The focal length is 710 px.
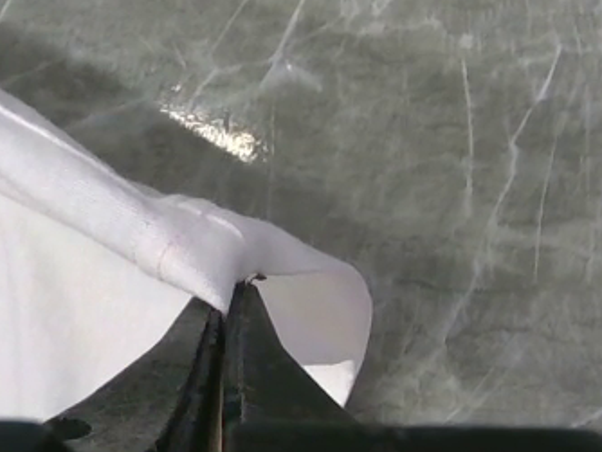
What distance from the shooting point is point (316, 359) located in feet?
0.80

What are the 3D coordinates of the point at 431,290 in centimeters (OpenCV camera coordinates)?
(4.7, 2.4, 26.3)

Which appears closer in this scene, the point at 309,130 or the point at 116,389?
the point at 116,389

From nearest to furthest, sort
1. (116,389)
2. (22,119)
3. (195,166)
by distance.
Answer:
(116,389)
(22,119)
(195,166)

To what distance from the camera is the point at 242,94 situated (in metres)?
0.28

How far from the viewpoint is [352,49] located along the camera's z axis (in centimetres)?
26.7

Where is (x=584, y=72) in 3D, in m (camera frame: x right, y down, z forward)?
(0.099, -0.054, 0.252)

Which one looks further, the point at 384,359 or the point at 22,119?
the point at 384,359

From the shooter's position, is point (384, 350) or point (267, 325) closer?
point (267, 325)

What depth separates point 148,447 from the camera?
0.218 feet

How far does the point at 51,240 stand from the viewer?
0.28 meters

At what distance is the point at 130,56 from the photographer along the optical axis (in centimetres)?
28.4

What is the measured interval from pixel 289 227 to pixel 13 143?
108 millimetres

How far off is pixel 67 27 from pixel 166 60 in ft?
0.16

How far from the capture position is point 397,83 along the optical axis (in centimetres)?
26.4

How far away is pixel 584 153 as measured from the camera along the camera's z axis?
0.829 ft

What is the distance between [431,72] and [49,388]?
19.6cm

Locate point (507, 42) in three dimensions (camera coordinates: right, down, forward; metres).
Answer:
(0.073, -0.066, 0.257)

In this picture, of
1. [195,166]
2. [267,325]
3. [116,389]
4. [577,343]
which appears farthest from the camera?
[195,166]

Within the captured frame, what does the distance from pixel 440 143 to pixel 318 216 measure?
5.3 cm

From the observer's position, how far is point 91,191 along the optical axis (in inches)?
7.55

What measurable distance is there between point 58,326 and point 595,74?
224mm
